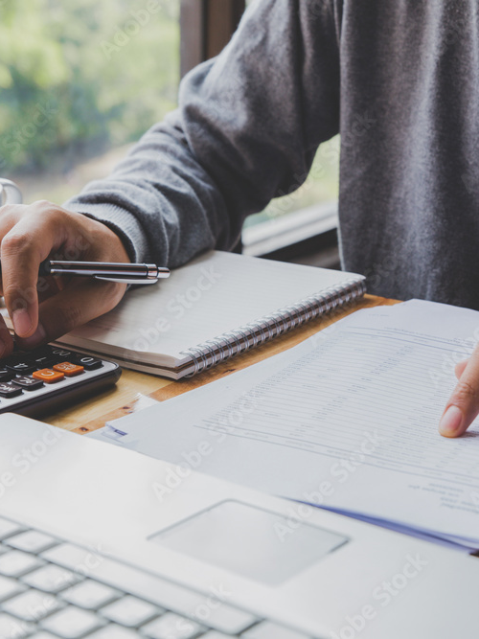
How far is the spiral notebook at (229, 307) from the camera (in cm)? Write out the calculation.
Edges: (56, 342), (364, 282)
Real size ~ 28.5 cm
Size in the image = sqrt((364 - 56)**2 + (342 - 282)**2) = 314 px
Focal length ~ 830 px
Depth = focal length * real size / size in the image = 830 * 28.5 / 314 = 75.3 cm
